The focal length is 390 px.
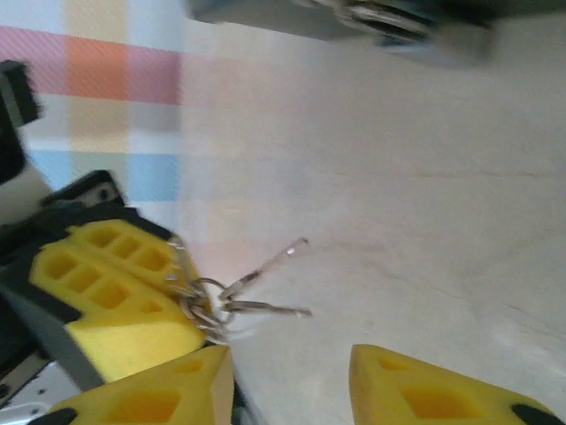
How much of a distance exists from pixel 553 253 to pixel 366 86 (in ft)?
0.415

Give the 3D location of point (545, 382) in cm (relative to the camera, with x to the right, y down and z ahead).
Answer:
(9.1, 5.9, 13.4)

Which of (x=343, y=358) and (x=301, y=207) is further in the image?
(x=301, y=207)

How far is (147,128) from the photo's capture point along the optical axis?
2.237 feet

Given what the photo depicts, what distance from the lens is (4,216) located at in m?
0.160

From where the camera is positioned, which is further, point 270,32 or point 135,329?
point 270,32

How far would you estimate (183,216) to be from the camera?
63.3 centimetres

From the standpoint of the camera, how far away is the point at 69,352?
13.2 cm

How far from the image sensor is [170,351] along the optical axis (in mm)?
127

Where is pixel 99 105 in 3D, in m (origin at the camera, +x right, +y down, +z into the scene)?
(-0.298, -0.173, 0.639)

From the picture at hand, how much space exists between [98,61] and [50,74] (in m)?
0.073

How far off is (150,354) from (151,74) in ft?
2.060

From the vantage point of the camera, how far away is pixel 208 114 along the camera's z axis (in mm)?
490

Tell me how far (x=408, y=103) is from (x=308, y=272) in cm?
13.8

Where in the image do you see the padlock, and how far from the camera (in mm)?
(379, 12), 128 mm

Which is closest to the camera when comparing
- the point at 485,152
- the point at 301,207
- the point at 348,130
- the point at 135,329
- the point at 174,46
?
the point at 135,329

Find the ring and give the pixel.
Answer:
(204, 301)

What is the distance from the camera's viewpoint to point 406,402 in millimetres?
65

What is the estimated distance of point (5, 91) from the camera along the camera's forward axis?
13.4 cm
